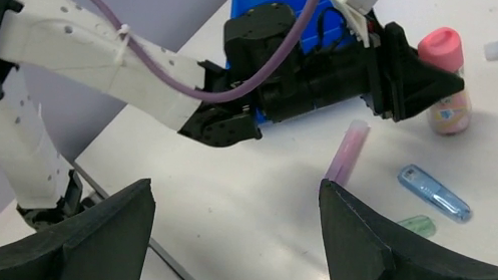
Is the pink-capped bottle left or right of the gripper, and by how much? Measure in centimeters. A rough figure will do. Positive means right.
19
